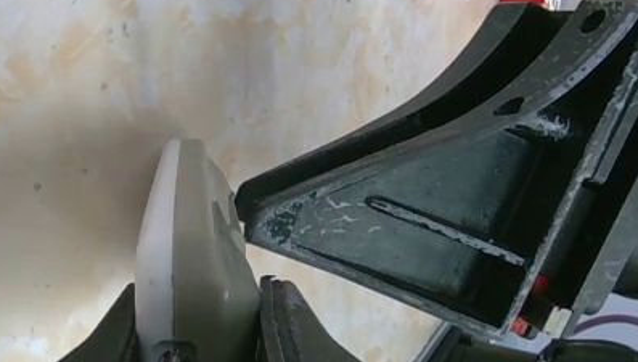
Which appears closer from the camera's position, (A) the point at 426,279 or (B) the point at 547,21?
(A) the point at 426,279

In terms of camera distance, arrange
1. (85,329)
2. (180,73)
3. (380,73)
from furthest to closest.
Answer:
1. (380,73)
2. (180,73)
3. (85,329)

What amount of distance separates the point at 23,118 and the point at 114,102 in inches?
1.41

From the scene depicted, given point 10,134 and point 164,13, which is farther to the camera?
point 164,13

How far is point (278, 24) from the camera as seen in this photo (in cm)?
28.9

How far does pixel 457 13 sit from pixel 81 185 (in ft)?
1.193

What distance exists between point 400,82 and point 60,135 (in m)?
0.264

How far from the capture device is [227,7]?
25.4cm

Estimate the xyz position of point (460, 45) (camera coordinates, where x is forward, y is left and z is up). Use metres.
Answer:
(0.516, -0.097, 0.095)

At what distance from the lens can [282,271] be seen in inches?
12.39

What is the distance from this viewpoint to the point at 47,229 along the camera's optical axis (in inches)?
7.38

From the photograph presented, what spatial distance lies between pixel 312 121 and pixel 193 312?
22.4 cm

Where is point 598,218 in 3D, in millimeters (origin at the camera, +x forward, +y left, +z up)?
(211, -78, -11)

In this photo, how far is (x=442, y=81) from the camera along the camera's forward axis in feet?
0.810

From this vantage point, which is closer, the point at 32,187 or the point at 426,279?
the point at 32,187

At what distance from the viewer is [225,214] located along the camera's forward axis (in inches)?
5.48

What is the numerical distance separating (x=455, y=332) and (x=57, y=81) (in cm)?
43.4

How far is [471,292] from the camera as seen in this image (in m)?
0.216

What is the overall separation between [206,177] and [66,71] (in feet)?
0.243

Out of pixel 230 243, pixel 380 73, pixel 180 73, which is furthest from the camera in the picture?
pixel 380 73

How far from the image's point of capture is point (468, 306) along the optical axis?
0.702 ft

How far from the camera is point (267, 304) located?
0.437 ft

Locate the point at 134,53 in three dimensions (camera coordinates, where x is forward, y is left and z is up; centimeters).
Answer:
(21.2, 5.8, 4.0)
